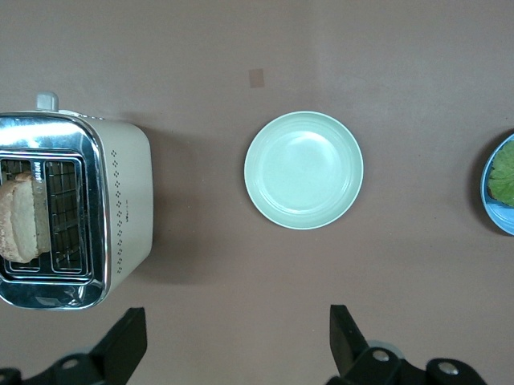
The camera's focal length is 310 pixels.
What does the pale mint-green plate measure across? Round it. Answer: 20 cm
